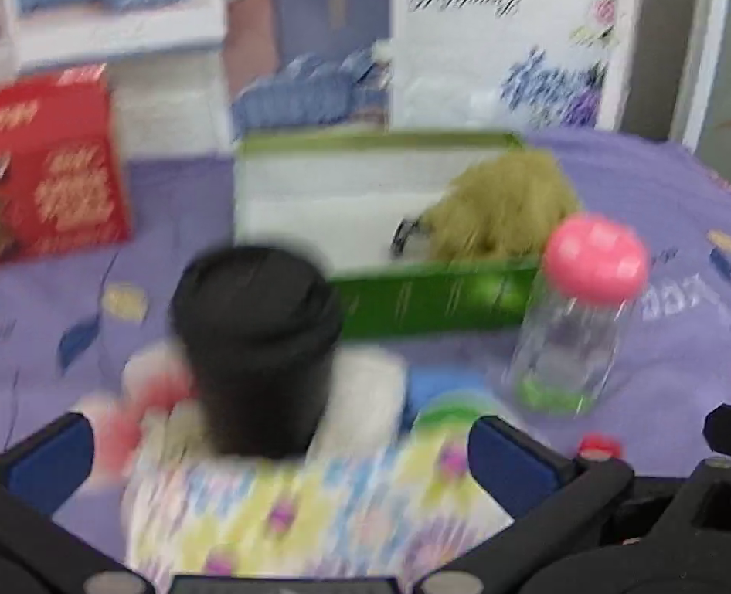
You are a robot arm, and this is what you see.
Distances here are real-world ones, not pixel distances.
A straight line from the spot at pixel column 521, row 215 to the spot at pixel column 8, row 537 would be 15.2 in long.
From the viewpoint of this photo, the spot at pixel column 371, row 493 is 7.9 in away.
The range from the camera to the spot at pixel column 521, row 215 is 15.7 in.
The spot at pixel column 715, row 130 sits 30.1 in from the camera.
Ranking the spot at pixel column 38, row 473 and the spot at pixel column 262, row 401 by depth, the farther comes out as the spot at pixel column 262, row 401.
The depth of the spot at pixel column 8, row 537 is 2.4 in.
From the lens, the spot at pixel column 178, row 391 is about 14.2 in away.
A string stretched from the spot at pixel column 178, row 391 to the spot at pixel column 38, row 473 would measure 10.5 in.
